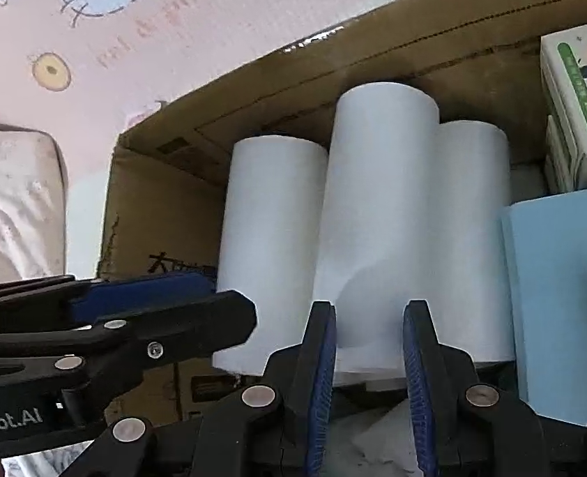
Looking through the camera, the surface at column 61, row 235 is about 61.2 centimeters away.
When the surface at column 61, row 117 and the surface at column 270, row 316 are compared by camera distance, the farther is the surface at column 61, row 117.
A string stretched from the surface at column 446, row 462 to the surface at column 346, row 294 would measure 7.1 centimeters.
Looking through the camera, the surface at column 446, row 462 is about 6.6 centimeters away.
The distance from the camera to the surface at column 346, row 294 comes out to 13.2 centimeters.
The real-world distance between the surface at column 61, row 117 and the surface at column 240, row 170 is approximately 46.8 centimeters.
